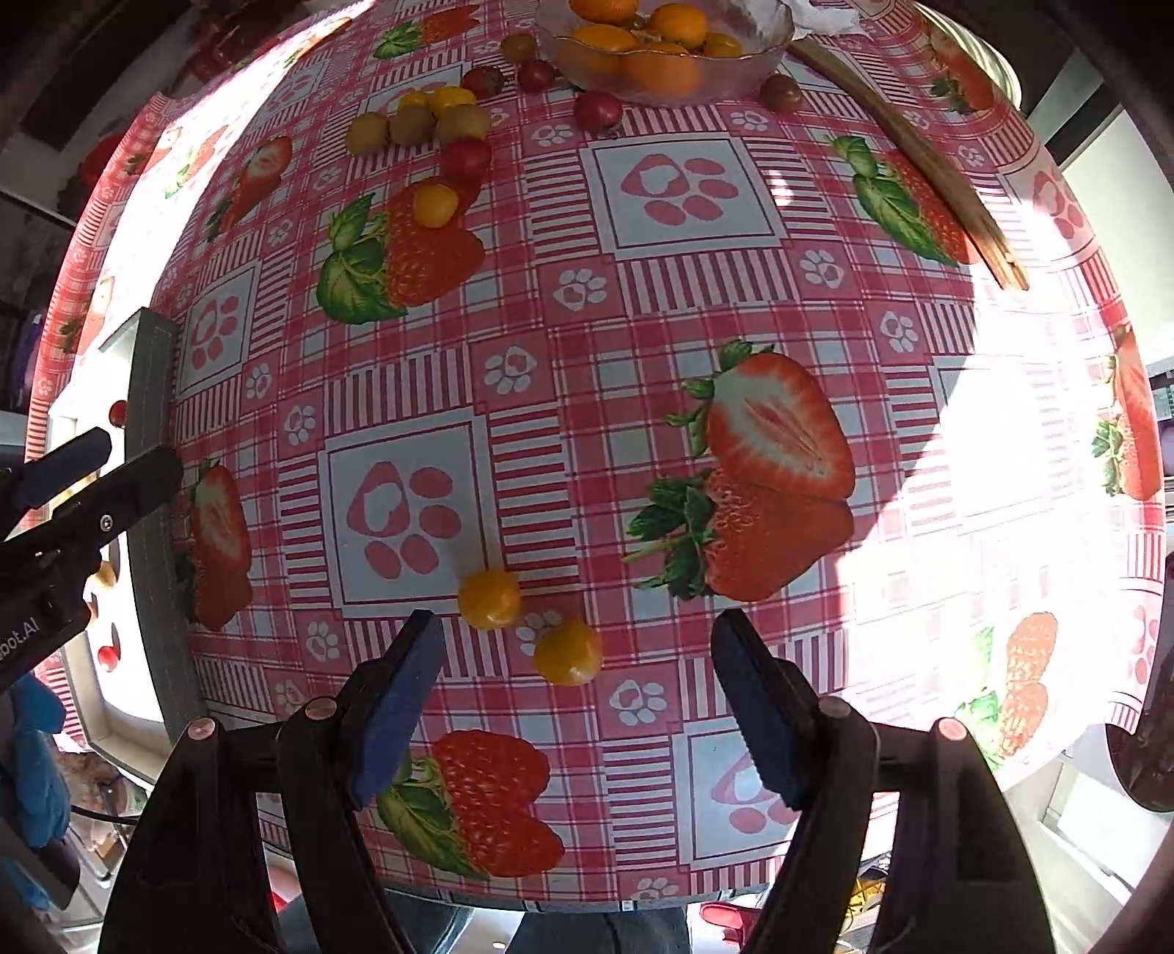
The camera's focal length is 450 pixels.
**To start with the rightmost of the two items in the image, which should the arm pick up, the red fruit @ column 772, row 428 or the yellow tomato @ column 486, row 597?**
the red fruit

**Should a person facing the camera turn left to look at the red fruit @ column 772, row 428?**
yes

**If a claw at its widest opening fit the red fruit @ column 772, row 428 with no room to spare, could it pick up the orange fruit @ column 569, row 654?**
yes

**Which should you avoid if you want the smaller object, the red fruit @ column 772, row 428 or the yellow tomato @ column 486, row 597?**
the red fruit

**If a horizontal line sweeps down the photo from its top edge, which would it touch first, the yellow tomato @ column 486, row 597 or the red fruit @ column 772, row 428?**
the red fruit

